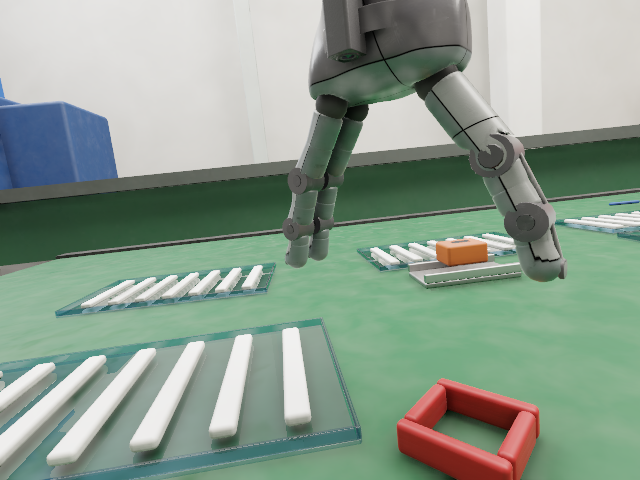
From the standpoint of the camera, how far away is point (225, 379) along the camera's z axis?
0.882 ft

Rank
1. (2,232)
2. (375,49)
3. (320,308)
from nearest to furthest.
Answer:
(375,49) < (320,308) < (2,232)

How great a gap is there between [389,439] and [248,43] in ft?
6.907

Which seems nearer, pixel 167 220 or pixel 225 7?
pixel 167 220

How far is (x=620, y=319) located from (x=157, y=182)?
1.444m

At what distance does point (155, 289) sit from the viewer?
1.895 feet

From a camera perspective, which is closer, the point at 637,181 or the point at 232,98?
the point at 637,181

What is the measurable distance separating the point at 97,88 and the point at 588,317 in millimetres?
2503

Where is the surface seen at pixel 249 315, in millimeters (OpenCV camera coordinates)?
(-86, 92, 441)

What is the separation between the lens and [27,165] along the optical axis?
59.76 inches

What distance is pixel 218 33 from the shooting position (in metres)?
2.094

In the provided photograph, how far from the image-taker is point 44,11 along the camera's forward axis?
2010 mm

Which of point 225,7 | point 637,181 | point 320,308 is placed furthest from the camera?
point 225,7

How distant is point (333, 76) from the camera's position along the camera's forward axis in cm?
19.7

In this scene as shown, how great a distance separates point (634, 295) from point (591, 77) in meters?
2.610

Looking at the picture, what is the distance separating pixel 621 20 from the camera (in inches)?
89.10

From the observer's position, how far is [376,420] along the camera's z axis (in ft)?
0.732

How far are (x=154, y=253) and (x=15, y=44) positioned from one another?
1.892m

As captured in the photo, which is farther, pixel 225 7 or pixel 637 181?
pixel 225 7

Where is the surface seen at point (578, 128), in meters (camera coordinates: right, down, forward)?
(1.662, -0.717, 2.336)

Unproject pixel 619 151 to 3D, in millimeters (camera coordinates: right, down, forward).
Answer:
(1358, -401, 1648)

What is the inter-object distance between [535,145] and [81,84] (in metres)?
2.379

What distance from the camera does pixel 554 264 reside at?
0.161 m
